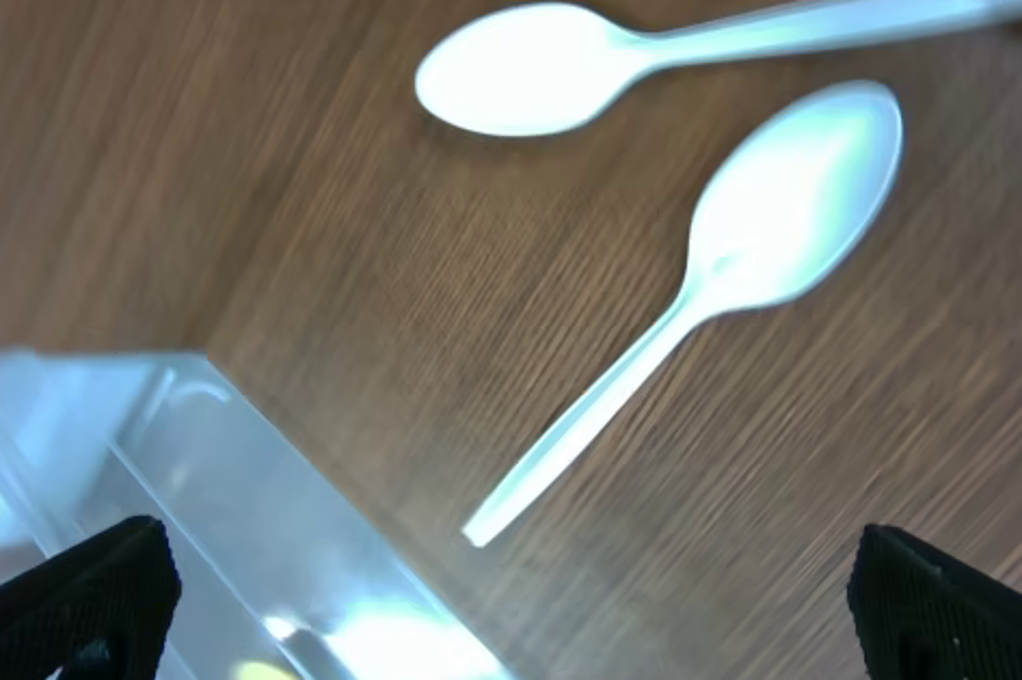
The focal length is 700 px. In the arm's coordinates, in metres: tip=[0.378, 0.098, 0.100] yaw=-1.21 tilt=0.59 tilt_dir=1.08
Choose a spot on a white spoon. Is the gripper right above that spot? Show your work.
White spoon: at (794, 193)
Spot straight below the gripper: (671, 425)
Offset right in the picture ~ 0.032 m
Offset up in the picture ~ 0.063 m
Picture right, in the arm's axes = (cos(yaw), sin(yaw)) = (cos(-1.21), sin(-1.21)) = (0.353, -0.936)
Picture up, in the arm's axes = (-sin(yaw), cos(yaw)) = (0.936, 0.353)
Move = offset right * picture right + offset up * picture up = 0.032 * (0.353, -0.936) + 0.063 * (0.936, 0.353) = (0.070, -0.008) m
Goal = tip + move = (0.378, 0.098) + (0.070, -0.008) = (0.448, 0.090) m
Distance to move = sqrt(0.070**2 + (-0.008)**2) = 0.070 m
Lined up (within 0.02 m)? 0.070 >= 0.02, so no
